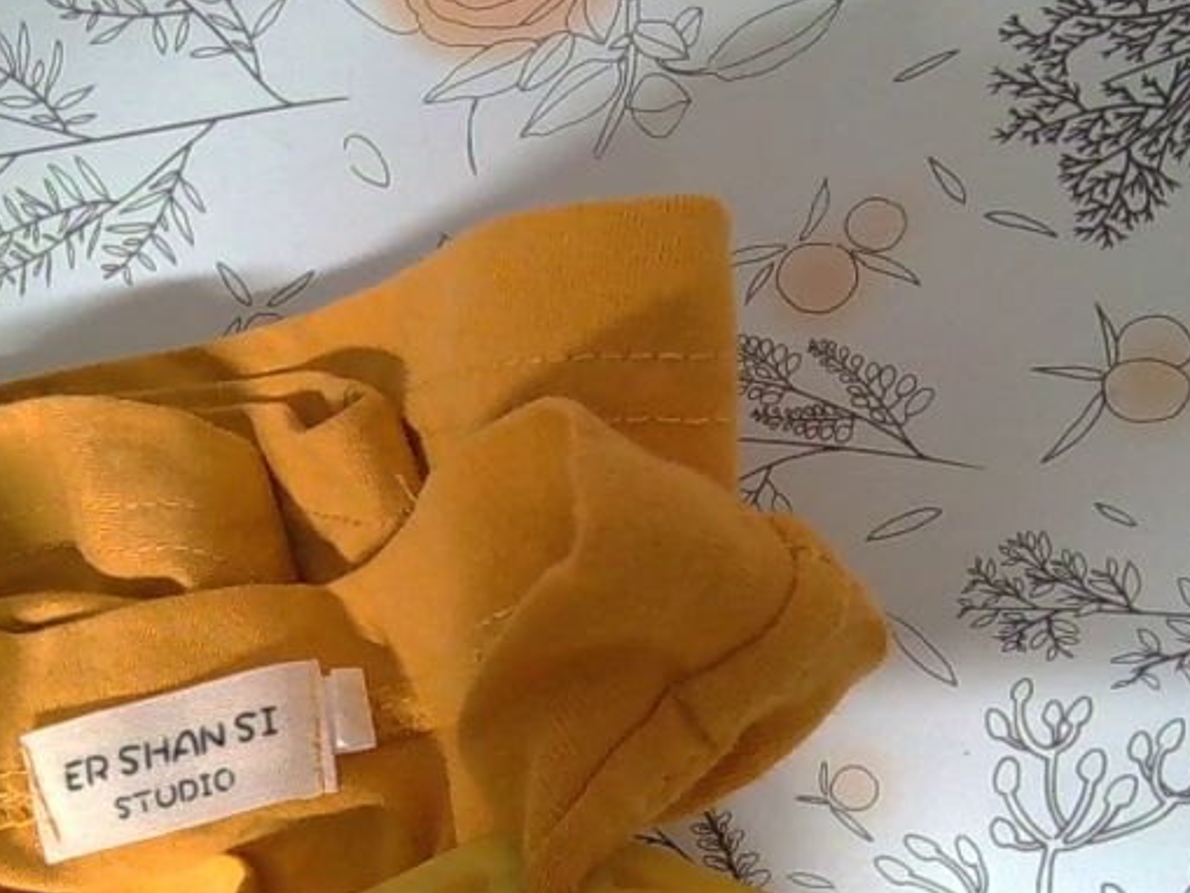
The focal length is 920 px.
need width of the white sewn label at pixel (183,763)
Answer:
That'd be about 0.017 metres.
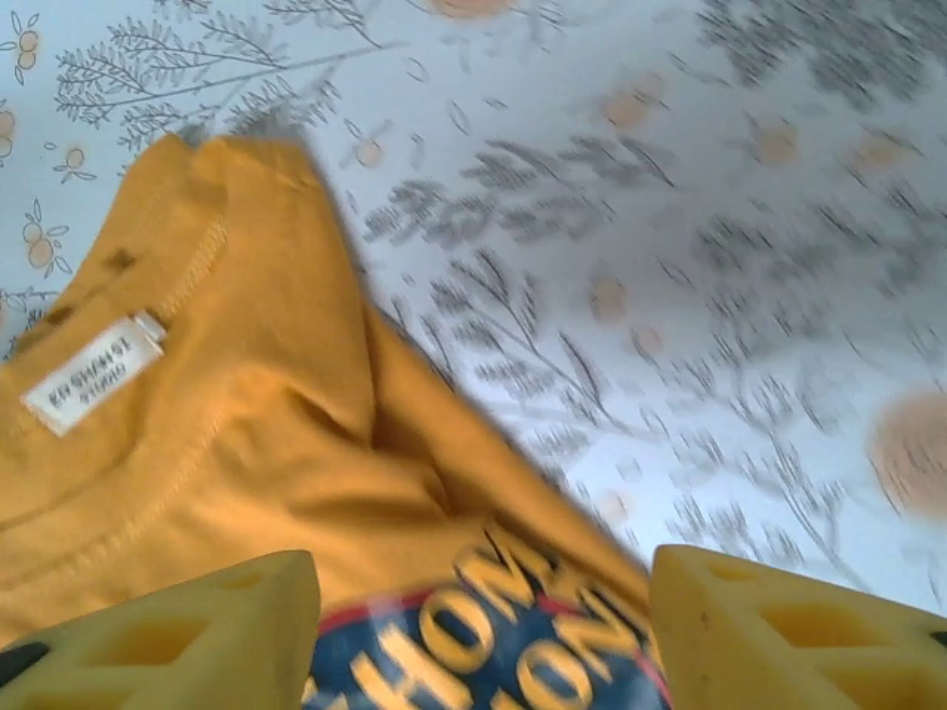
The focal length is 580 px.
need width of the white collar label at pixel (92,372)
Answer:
That'd be about 0.017 metres.
